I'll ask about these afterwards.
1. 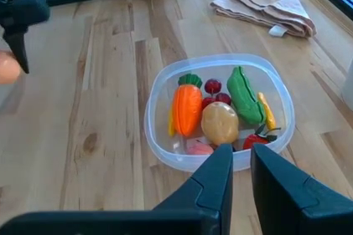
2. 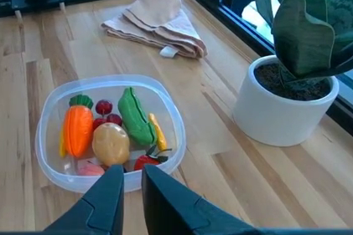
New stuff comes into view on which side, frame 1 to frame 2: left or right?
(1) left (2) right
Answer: (2)
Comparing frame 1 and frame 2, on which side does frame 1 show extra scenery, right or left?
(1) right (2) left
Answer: (2)
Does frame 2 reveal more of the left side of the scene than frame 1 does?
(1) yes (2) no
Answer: (2)
